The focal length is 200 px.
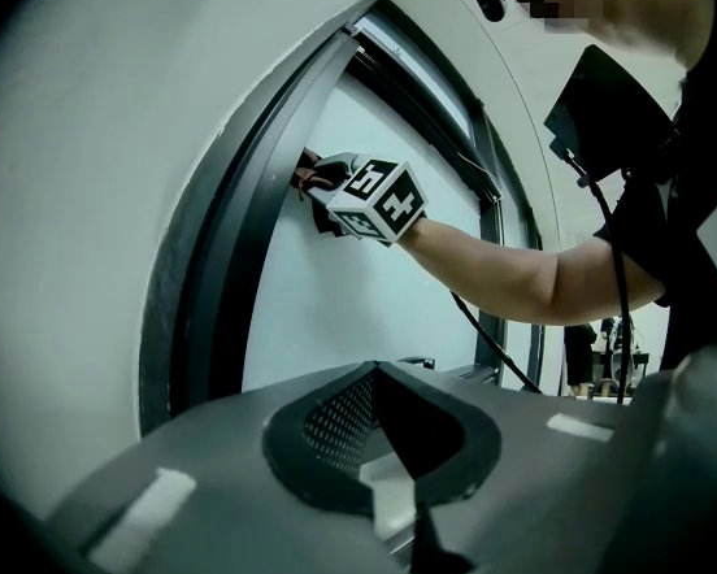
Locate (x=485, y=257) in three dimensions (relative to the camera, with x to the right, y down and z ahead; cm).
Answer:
(16.1, -3.5, 21.8)

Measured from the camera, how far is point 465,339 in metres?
0.64

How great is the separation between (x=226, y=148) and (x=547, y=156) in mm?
2368

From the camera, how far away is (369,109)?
1.306 feet

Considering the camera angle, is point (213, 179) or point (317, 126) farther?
point (317, 126)

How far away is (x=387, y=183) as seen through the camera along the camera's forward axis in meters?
0.17

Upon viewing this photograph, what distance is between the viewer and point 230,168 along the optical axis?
17.9cm

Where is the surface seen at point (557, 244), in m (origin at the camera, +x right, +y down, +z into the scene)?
(3.253, -0.623, 2.243)

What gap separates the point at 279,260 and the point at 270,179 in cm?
12.8

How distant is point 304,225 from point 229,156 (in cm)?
16.3

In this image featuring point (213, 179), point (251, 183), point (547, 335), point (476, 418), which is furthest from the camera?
point (547, 335)

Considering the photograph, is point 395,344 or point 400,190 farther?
point 395,344

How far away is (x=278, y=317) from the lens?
292 millimetres

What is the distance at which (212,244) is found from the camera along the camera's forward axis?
0.17m

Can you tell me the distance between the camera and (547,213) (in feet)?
5.99

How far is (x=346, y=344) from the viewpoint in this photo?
35.8 cm

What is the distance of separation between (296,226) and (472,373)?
0.66 meters

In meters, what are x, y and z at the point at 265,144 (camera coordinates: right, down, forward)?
(-0.117, -0.169, 0.193)

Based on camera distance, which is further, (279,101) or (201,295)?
(279,101)

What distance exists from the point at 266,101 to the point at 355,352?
0.42 m

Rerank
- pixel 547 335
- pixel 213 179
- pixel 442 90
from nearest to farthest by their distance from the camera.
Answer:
pixel 213 179 < pixel 442 90 < pixel 547 335

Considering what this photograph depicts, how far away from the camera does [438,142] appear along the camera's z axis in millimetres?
523

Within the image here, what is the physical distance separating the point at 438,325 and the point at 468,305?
21.5cm
